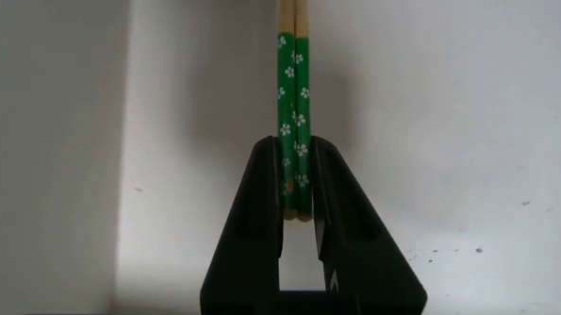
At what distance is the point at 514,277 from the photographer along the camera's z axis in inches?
7.63

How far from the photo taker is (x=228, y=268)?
0.246ft

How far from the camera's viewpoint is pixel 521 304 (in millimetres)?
197

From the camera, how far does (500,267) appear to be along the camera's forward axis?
0.193 m

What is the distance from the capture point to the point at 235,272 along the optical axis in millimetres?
74

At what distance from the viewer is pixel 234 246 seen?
0.081 meters

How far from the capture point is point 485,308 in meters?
0.199
